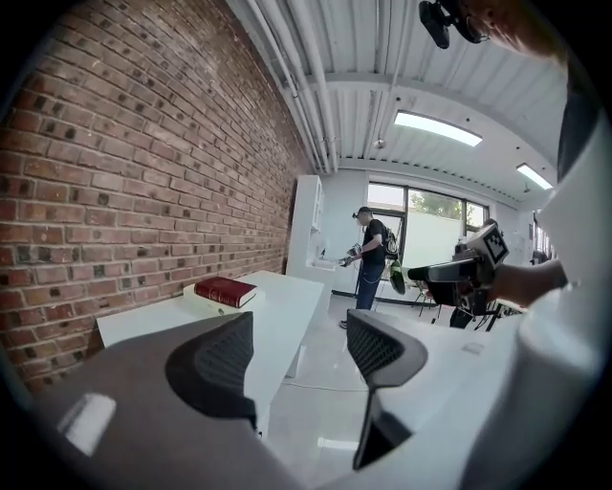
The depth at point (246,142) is 85 cm.
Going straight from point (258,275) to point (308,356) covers 91 cm.
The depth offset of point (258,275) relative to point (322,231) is -188 cm.
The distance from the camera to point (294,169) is 180 cm.
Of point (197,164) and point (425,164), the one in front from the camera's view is point (197,164).
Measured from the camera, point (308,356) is 116 cm away.
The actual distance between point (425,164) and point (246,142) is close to 360 cm.
